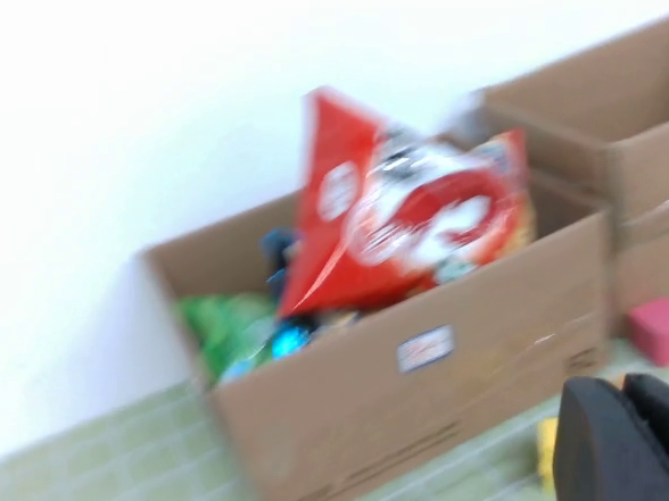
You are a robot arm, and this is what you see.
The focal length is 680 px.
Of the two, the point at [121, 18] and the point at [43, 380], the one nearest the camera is the point at [121, 18].
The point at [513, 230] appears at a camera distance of 45.1cm.
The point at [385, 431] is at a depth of 43.5cm.
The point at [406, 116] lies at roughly 58.3cm from the camera.
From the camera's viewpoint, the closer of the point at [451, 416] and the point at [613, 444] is the point at [613, 444].
